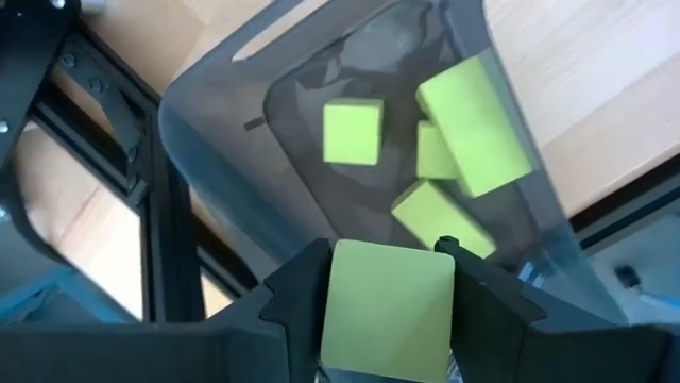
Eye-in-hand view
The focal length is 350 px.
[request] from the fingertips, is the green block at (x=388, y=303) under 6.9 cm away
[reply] yes
